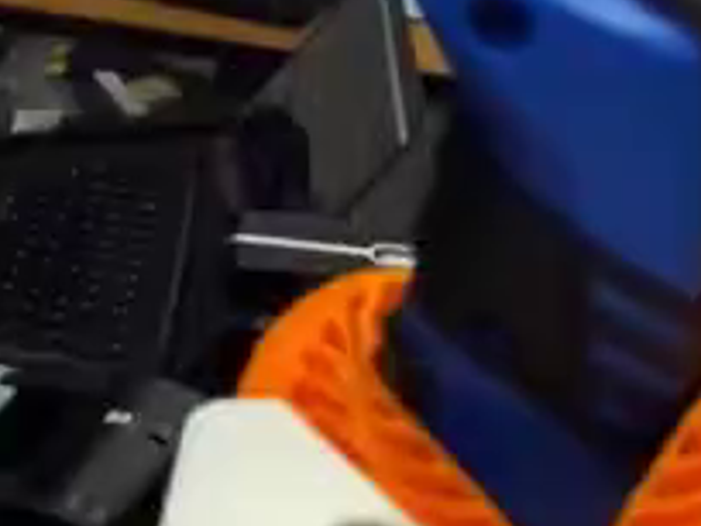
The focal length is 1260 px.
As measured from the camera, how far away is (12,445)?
0.394 m

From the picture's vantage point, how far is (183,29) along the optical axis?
63.88 inches

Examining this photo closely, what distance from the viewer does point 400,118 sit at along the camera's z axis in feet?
2.746

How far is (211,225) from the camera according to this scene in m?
0.919

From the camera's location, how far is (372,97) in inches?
33.86
